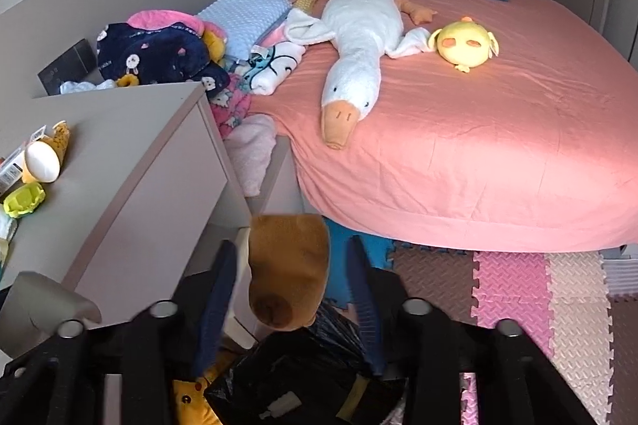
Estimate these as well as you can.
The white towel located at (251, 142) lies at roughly 727mm from the camera.
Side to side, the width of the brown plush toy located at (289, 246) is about 28mm.
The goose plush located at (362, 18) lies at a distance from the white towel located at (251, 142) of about 520mm.
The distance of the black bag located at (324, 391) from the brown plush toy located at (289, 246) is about 789mm.
